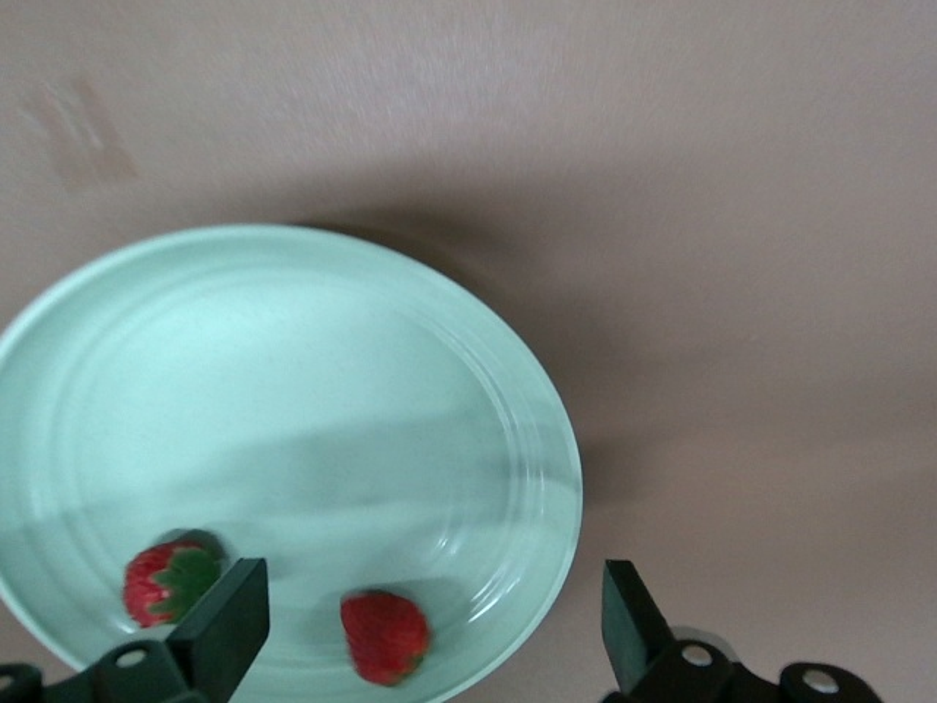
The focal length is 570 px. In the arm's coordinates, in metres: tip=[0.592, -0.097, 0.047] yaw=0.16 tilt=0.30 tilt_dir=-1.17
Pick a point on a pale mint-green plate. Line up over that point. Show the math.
Pale mint-green plate: pixel (287, 391)
Where the gripper would land: (434, 478)
Gap right in the image ≈ -0.049 m
Gap up in the image ≈ 0.037 m
Image right, in the arm's axes = (cos(yaw), sin(yaw)) = (cos(0.16), sin(0.16)) = (0.987, 0.159)
Image up, in the arm's axes = (-sin(yaw), cos(yaw)) = (-0.159, 0.987)
Move = gap right × image right + gap up × image up = -0.049 × (0.987, 0.159) + 0.037 × (-0.159, 0.987) = (-0.054, 0.029) m
Goal = tip + move = (0.592, -0.097) + (-0.054, 0.029) = (0.538, -0.068) m
Length of the move = √((-0.054)² + 0.029²) = 0.061 m
Already lined up (within 0.02 m)? 0.061 ≥ 0.02, so no
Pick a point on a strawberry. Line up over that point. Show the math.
Strawberry: pixel (385, 626)
Where the gripper would land: (434, 478)
Gap right in the image ≈ -0.021 m
Gap up in the image ≈ -0.053 m
Image right, in the arm's axes = (cos(yaw), sin(yaw)) = (cos(0.16), sin(0.16)) = (0.987, 0.159)
Image up, in the arm's axes = (-sin(yaw), cos(yaw)) = (-0.159, 0.987)
Move = gap right × image right + gap up × image up = -0.021 × (0.987, 0.159) + (-0.053) × (-0.159, 0.987) = (-0.012, -0.056) m
Goal = tip + move = (0.592, -0.097) + (-0.012, -0.056) = (0.580, -0.153) m
Length of the move = √((-0.012)² + (-0.056)²) = 0.057 m
Already lined up (within 0.02 m)? 0.057 ≥ 0.02, so no
